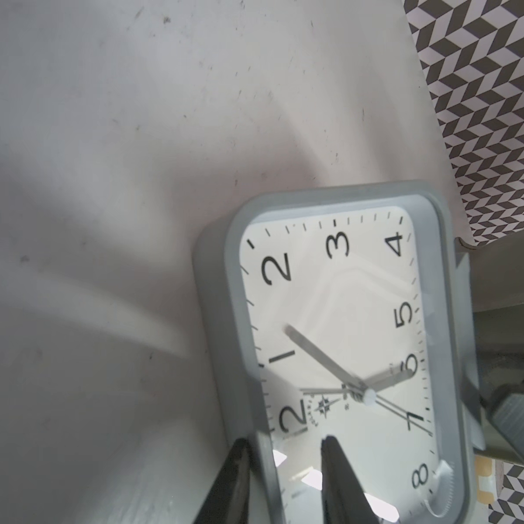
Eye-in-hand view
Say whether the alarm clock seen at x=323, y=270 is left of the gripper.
No.
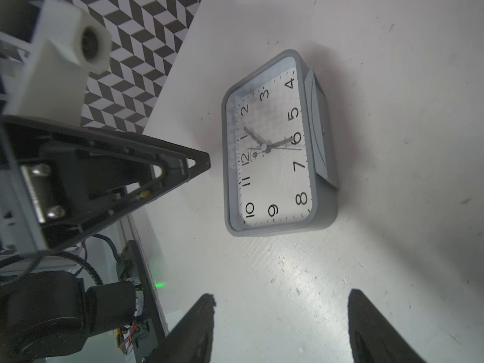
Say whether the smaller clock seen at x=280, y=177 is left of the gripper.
No.
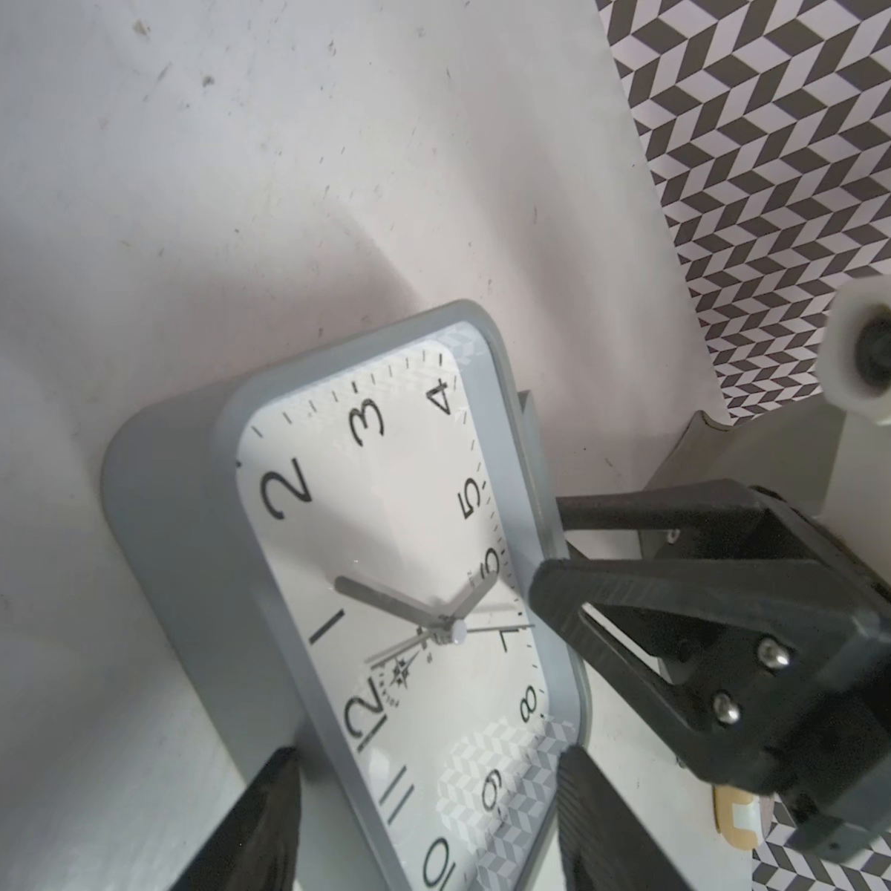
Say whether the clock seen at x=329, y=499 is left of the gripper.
Yes.
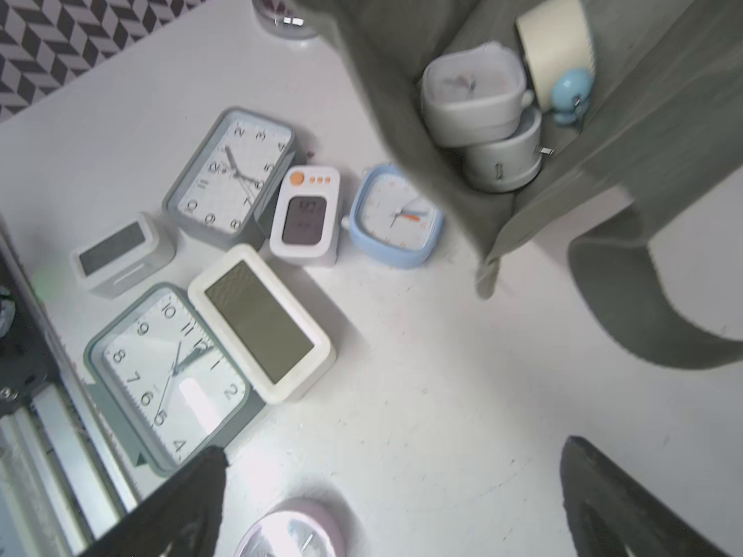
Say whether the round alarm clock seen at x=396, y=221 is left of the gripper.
No.
